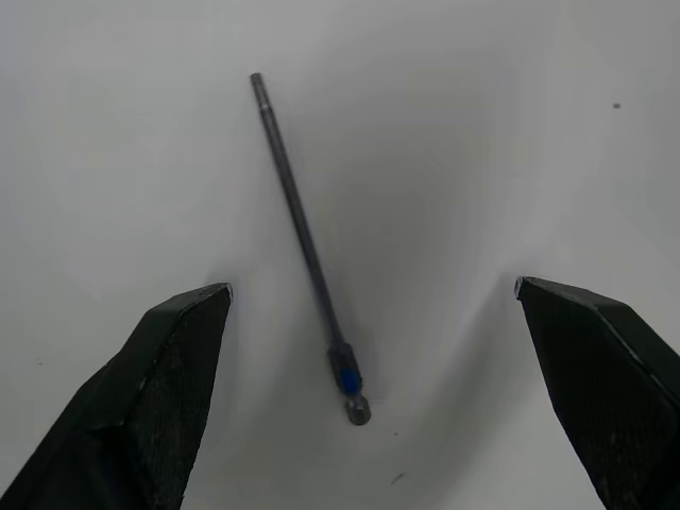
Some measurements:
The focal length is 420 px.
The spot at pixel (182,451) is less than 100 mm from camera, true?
Yes.
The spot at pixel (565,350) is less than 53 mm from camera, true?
No.
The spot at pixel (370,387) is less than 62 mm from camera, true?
No.
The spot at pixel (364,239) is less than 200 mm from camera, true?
Yes.
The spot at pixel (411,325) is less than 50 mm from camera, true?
No.
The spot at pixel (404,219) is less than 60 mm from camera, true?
No.
